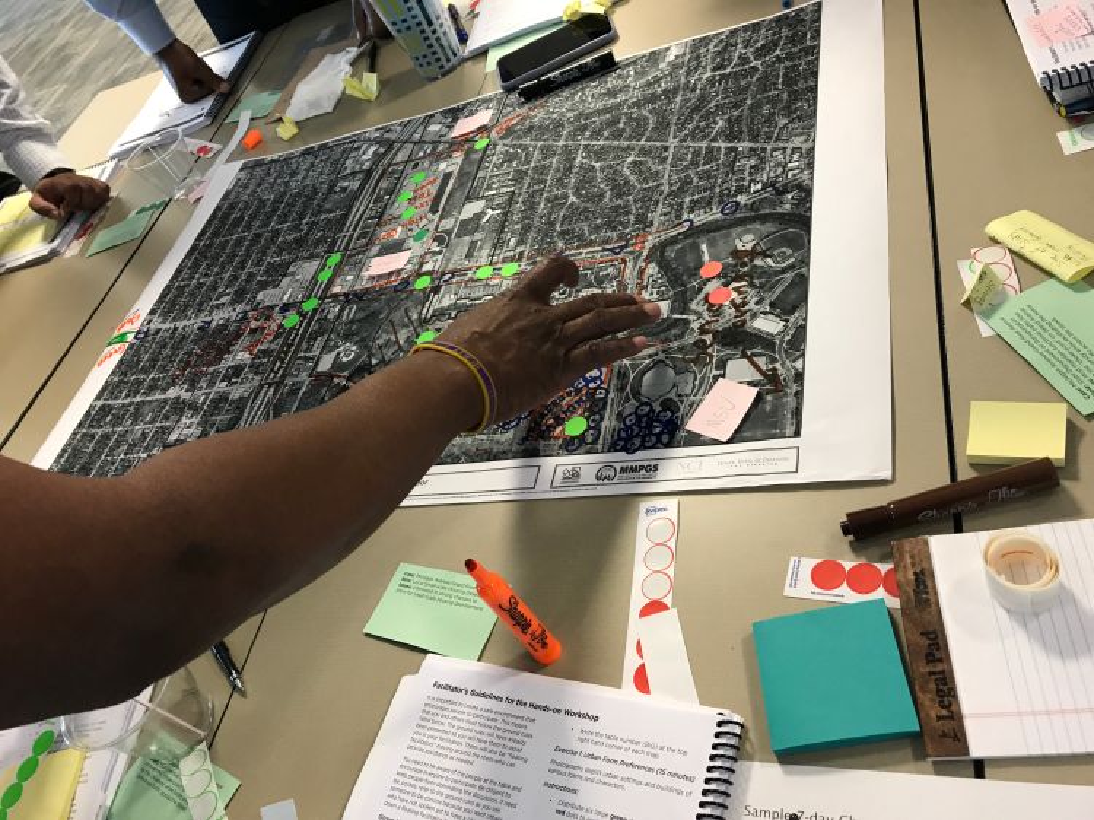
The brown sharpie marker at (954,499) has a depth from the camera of 574 mm.
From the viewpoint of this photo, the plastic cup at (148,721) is 677 mm away.
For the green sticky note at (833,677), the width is 83 mm.
